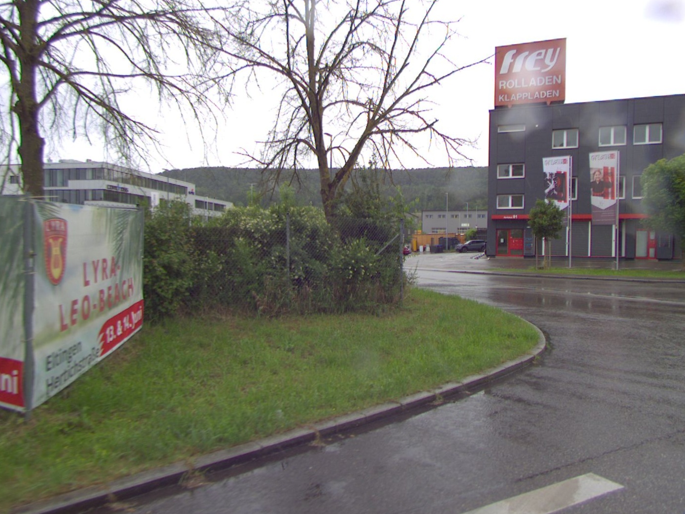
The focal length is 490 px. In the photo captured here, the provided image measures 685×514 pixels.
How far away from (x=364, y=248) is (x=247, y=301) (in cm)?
393

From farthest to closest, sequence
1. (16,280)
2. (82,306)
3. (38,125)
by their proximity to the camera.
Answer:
(38,125), (82,306), (16,280)

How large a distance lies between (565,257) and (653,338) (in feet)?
109

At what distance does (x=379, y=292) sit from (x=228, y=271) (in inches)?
134

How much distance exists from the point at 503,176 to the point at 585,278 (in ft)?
66.8

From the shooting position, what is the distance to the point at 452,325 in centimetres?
927

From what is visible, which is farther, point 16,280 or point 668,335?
point 668,335

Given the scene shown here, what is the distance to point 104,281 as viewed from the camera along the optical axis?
5.70 meters

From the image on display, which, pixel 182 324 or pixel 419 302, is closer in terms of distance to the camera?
pixel 182 324

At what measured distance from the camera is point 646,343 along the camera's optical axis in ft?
27.3

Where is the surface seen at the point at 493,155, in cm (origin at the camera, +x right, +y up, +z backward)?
(1273, 823, -4162)

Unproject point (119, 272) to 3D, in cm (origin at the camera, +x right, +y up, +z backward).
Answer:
(-288, -19, -621)

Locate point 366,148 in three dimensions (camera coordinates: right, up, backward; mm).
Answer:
(705, 3098, -14425)

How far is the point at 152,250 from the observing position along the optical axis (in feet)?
26.7

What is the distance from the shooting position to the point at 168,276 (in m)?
8.20

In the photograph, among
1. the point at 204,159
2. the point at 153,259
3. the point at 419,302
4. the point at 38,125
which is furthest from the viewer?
the point at 419,302

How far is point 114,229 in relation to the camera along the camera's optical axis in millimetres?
6001

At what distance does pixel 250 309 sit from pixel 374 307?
9.63ft

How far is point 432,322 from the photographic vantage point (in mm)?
10012

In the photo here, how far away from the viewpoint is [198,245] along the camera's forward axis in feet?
31.8

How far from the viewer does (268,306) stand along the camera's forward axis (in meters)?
9.27

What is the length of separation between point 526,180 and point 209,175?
121ft
